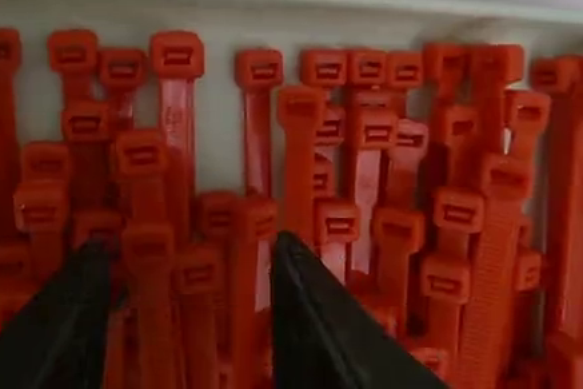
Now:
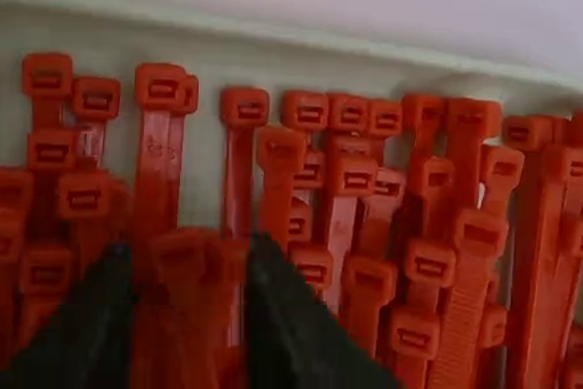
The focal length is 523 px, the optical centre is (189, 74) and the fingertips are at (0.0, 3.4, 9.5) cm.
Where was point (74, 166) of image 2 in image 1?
[108, 135]
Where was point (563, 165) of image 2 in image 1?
out of view
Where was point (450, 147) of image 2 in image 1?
[473, 95]
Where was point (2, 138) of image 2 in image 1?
[38, 112]
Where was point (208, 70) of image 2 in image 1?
[222, 33]
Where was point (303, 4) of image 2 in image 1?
out of view
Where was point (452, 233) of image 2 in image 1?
[479, 179]
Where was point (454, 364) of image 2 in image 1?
[487, 307]
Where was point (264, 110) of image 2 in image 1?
[279, 70]
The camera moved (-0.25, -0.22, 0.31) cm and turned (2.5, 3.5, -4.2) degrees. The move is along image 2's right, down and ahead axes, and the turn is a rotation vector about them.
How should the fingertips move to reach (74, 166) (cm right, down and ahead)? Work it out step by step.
In image 1: (108, 135)
Lens distortion: small
Corrected for the turn = (108, 135) rotated by (-2.5, -3.5, 4.2) degrees = (69, 152)
Disparity in y = 152 - 166 = -14 px
Pixels from centre = 152 - 74 = 78 px
Depth = (focal length · move down - pixels from centre · move ahead) / disparity = (523 · (-0.22) - 78 · 0.31) / (-14) = (-115.06 - 24.18) / (-14) = -139.24 / (-14) = 9.9 cm
Right of the camera = (x - centre x) · depth / focal length = (74 - 189) · 9.9 / 523 = -2.2 cm
Down from the camera = (y - centre y) · depth / focal length = (166 - 74) · 9.9 / 523 = 1.7 cm
From the fingertips = (right, down, depth) - fingertips = (-2.2, 1.7, 9.9) - (0.0, 3.4, 9.5) = (-2.2, -1.7, 0.4) cm
Between the fingers? maybe
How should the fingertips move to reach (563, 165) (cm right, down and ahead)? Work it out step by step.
In image 1: out of view, so can't triangulate
Depth ≈ 11.7 cm
Right of the camera = (x - centre x) · depth / focal length = (563 - 189) · 11.7 / 523 = 8.4 cm
Down from the camera = (y - centre y) · depth / focal length = (165 - 74) · 11.7 / 523 = 2.0 cm
From the fingertips = (right, down, depth) - fingertips = (8.4, 2.0, 11.7) - (0.0, 3.4, 9.5) = (8.4, -1.4, 2.2) cm
Between the fingers? no
